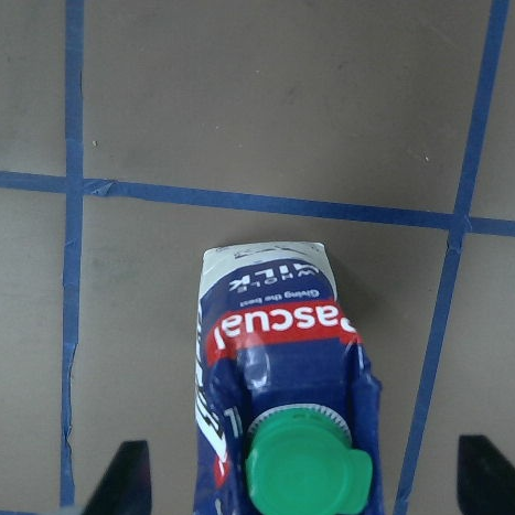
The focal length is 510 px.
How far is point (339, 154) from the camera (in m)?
0.304
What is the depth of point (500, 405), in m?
0.350
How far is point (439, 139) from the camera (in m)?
0.304
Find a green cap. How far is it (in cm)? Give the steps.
Pixel: (306, 472)
Edge pixels: (246, 467), (372, 467)
Size in the image = 372 − 246 = 126 px
Physical size ≈ 3.5 cm
Depth = focal length × physical size ÷ size in the image = 510 × 3.5 ÷ 126 = 14.2 cm
